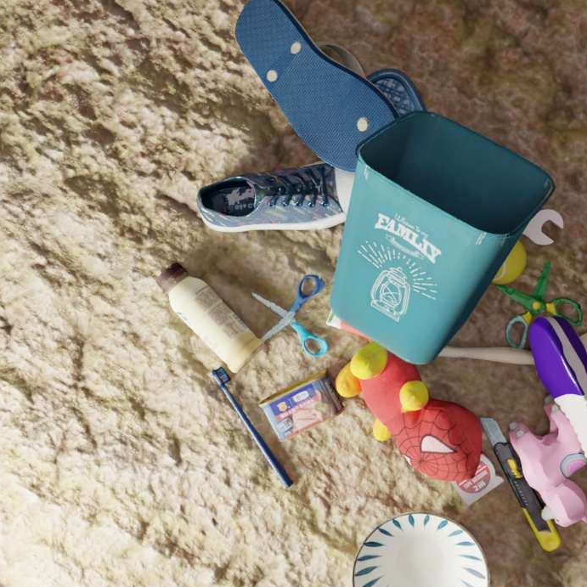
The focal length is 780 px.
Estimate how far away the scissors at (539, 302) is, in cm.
103.2
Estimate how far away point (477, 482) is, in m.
1.037
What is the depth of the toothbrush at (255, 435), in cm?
106.0
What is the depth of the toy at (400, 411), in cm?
99.7
